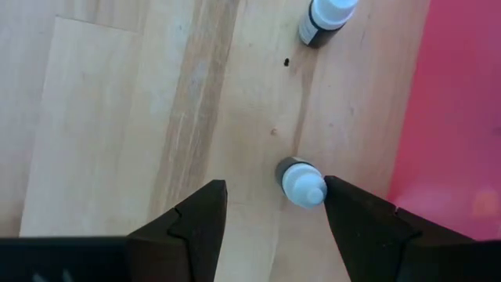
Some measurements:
alignment offset from the gripper's centerline to the tiny food coloring bottle: 1 cm right / 0 cm up
